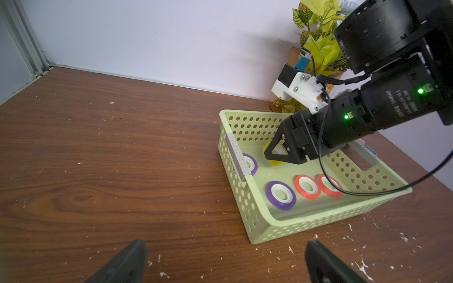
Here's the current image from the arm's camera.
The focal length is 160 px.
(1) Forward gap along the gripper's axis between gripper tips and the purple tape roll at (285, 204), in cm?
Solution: Roughly 14.6 centimeters.
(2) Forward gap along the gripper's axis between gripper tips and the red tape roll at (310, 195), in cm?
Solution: Roughly 17.9 centimeters.
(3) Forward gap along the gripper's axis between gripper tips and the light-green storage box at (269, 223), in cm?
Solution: Roughly 5.4 centimeters.
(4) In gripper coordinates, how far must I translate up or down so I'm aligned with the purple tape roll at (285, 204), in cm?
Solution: The up/down move of the end effector in its own frame that lines it up with the purple tape roll at (285, 204) is 11.1 centimeters down.
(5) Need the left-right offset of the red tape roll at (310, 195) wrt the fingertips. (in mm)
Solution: Should be 163 millimeters to the right.
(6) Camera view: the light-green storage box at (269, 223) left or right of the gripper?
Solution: Going by the photo, right.
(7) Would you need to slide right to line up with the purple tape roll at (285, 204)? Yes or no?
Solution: yes
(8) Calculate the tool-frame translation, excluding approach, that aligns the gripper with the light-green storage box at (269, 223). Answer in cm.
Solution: It's 4.4 centimeters to the right and 4.7 centimeters down.
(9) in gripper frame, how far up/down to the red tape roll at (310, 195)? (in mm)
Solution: In the gripper's frame, the vertical correction needed to align with the red tape roll at (310, 195) is 119 millimeters down.
